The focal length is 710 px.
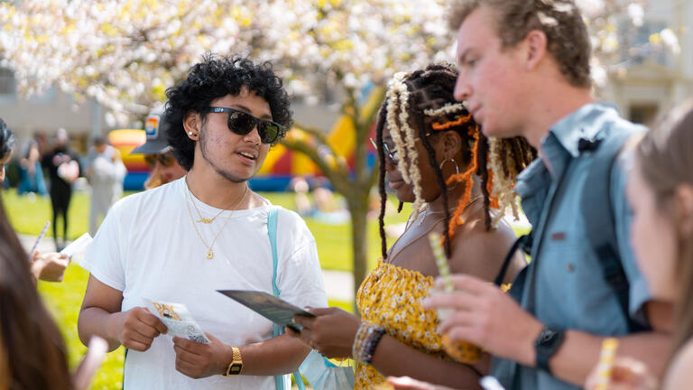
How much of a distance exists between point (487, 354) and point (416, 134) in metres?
0.78

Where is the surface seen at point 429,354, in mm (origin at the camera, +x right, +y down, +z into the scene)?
(262, 501, 2223)

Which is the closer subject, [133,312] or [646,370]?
[646,370]

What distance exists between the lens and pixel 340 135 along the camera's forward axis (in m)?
23.9

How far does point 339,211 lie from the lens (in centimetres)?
2152

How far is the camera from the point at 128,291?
8.89 ft

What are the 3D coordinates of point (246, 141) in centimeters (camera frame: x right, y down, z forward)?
(-41, -22, 288)

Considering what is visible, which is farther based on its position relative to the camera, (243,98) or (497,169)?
(243,98)

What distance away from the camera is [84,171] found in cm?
2436

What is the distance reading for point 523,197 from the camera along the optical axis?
73.1 inches

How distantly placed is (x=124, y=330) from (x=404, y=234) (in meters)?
1.06

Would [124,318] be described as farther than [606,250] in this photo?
Yes

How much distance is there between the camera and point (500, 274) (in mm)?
2076

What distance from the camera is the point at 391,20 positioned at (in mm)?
7121

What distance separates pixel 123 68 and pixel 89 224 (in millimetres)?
7496

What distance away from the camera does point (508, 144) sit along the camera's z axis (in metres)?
2.24

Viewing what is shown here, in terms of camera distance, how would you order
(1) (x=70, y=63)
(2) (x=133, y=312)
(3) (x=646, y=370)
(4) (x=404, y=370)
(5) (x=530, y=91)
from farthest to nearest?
1. (1) (x=70, y=63)
2. (2) (x=133, y=312)
3. (4) (x=404, y=370)
4. (5) (x=530, y=91)
5. (3) (x=646, y=370)

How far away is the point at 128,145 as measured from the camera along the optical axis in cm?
1970

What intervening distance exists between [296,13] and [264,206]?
3.90 metres

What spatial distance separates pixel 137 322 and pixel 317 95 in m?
9.00

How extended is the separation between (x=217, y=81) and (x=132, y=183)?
21.9 metres

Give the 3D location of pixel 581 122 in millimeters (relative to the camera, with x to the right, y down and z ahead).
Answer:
(553, -171, 1662)

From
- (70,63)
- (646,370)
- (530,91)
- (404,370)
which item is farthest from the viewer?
(70,63)
